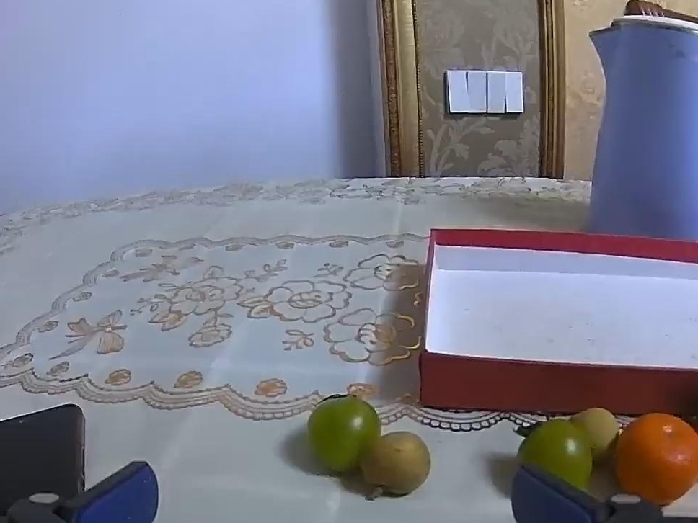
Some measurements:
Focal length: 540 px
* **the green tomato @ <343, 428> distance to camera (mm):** 237
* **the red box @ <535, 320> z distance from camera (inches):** 13.8
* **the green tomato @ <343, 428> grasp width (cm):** 3.0
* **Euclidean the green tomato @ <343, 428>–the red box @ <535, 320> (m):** 0.182
